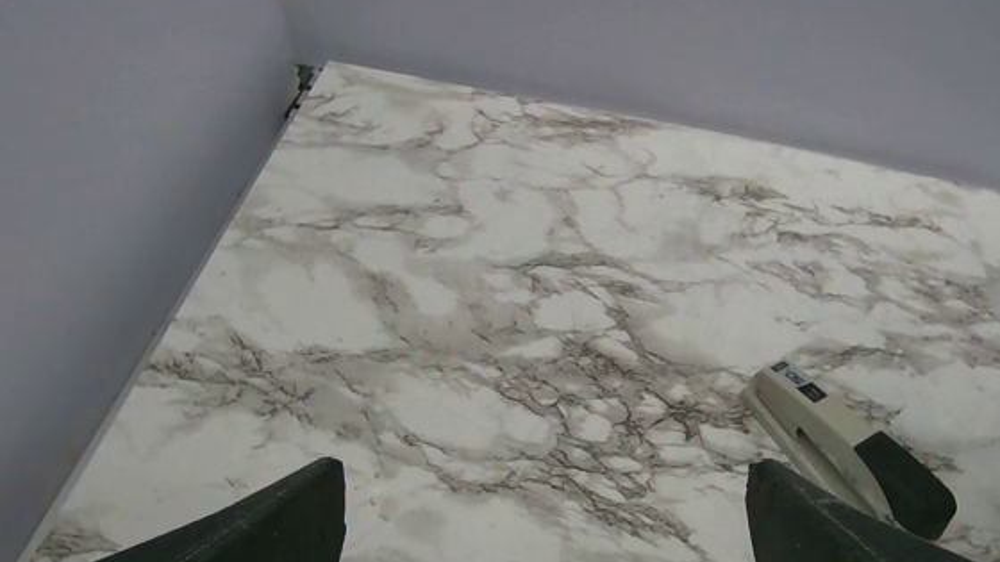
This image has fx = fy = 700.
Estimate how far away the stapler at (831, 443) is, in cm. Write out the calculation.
Physical size ≈ 14.8 cm
Edge pixels: (751, 383), (945, 529)
Size in the image = √((945 − 751)² + (529 − 383)²) = 243 px
Distance from the camera = focal length × physical size / size in the image = 700 × 14.8 / 243 = 42.6 cm
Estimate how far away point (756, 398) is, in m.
0.482
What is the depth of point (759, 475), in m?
0.141
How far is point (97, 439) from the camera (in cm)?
42.4
